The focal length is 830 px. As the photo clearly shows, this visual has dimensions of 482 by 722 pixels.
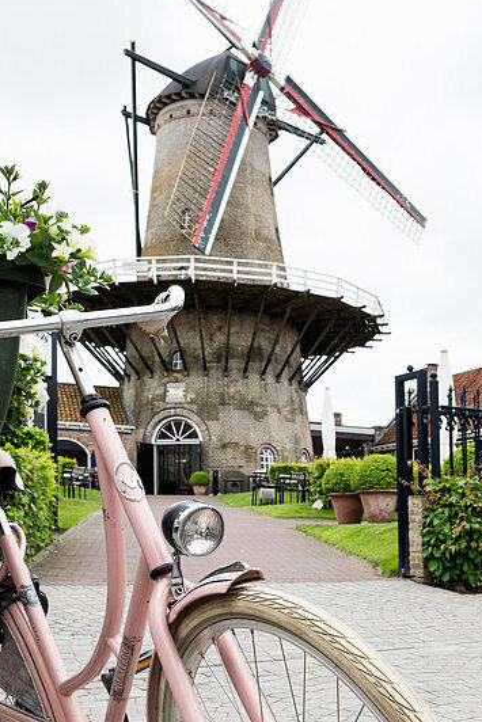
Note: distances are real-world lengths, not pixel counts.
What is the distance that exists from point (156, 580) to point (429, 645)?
16.3 ft

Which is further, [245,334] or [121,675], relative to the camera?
[245,334]

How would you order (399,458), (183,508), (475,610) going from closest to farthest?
1. (183,508)
2. (475,610)
3. (399,458)

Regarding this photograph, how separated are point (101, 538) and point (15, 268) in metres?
12.5

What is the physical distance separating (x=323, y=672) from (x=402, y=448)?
8749 mm

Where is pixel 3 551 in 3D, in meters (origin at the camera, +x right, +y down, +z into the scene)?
(-0.63, 0.51, 2.20)

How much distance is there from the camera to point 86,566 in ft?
35.0

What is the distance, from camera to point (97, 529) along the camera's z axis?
14.9 metres

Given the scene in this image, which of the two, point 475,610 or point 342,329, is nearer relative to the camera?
point 475,610

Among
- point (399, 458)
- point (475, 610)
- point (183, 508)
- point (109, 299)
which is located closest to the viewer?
point (183, 508)

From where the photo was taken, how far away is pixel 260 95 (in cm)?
2911

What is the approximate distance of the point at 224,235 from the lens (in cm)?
2995

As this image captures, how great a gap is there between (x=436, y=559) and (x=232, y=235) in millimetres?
21770

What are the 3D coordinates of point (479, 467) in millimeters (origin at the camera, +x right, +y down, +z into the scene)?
(2933, 1314, 10052)

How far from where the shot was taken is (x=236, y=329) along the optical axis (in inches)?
1127

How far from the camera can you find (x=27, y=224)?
193cm

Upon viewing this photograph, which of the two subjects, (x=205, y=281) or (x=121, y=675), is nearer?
(x=121, y=675)

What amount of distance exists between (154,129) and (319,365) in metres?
10.7

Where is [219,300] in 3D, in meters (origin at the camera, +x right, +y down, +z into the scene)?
(-0.70, -1.91, 28.05)

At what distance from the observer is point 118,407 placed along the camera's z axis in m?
30.8

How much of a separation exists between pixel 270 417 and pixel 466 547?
19788mm

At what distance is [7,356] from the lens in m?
1.91

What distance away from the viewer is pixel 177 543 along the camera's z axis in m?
1.62
